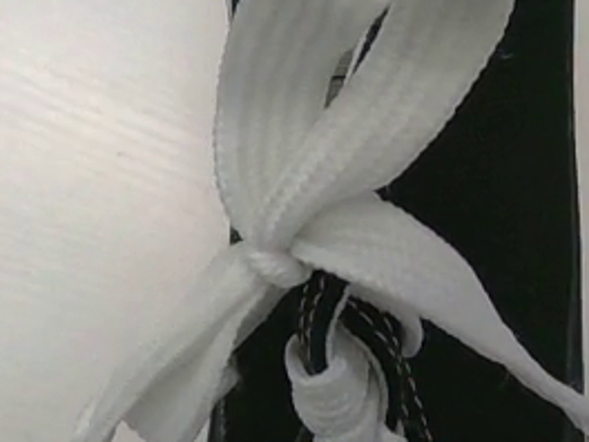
- Looking at this photo, what's the depth of the spot at pixel <460, 405> in inches? A rough figure will do.
= 6
- is the spot at pixel <255, 83> behind the spot at pixel <186, 398> depth-wise
Return a boolean.
= False
- distance camera the spot at pixel <288, 7>
In inches, please. A rough figure will do.
= 4
